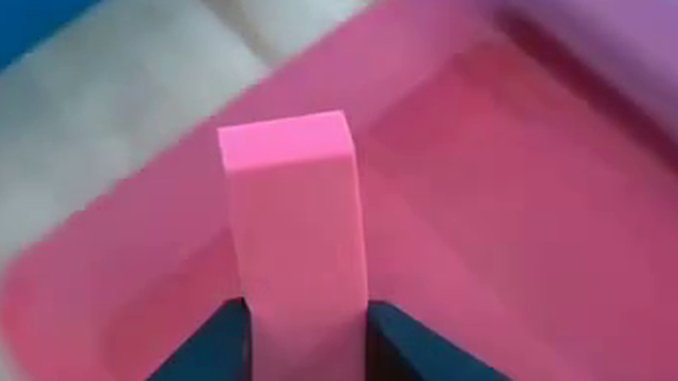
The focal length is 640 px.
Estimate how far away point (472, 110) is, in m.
0.29
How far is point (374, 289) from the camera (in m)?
0.27
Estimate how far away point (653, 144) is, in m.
0.27
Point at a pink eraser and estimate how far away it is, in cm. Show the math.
Pixel: (291, 177)
Edges: (241, 273), (363, 257)
Size in pixels = sqrt((363 - 241)^2 + (273 - 257)^2) = 123 px
Physical size: about 1.9 cm
Depth = focal length * physical size / size in pixels = 640 * 1.9 / 123 = 9.9 cm
